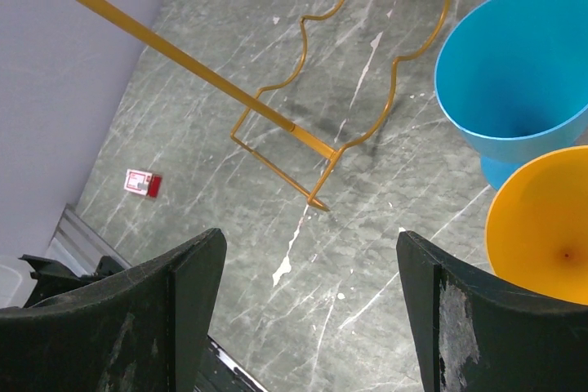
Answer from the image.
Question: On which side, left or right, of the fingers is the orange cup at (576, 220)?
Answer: right

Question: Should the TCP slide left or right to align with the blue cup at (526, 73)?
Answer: right

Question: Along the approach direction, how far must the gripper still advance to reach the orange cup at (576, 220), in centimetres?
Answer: 4.3

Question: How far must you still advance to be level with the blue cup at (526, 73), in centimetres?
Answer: 13.0

